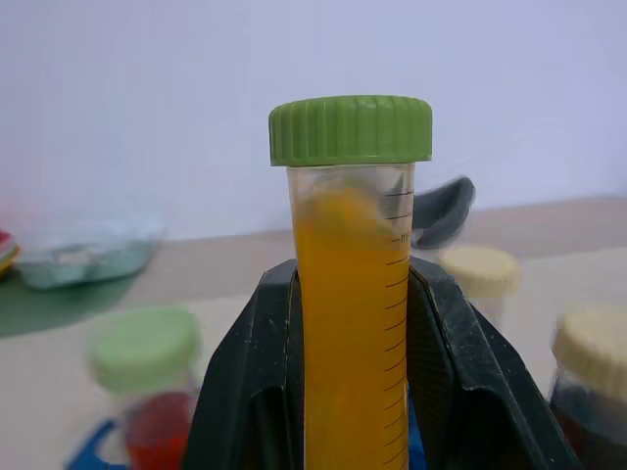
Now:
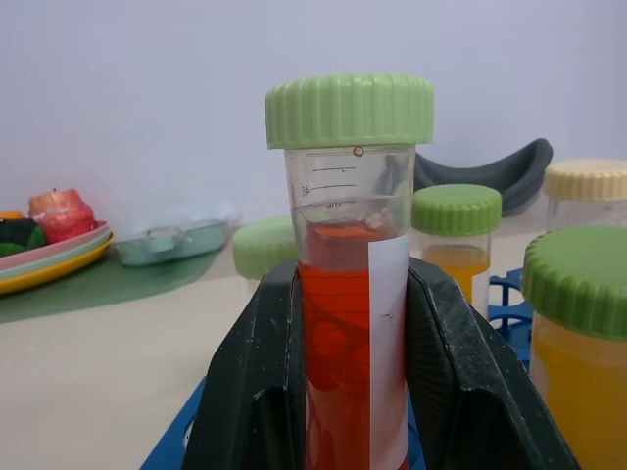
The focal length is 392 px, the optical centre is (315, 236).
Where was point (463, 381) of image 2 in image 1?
on the gripper
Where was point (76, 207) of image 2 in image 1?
out of view
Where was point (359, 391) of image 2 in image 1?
moved
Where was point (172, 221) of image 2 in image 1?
[90, 237]
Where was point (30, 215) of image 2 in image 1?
out of view
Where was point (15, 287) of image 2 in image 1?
out of view
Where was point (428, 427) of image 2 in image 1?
on the gripper
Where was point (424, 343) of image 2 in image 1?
on the gripper
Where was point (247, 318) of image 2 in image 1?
on the gripper
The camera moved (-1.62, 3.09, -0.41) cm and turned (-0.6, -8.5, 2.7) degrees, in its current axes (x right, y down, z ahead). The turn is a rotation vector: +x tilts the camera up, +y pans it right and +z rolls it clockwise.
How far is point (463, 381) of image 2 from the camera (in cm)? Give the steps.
Same point in image 1: it moves with the camera, so can't triangulate
Depth by eye ~ 5.7 cm
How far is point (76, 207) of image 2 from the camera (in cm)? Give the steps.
Same point in image 1: out of view, so can't triangulate
Depth by eye ~ 53.1 cm
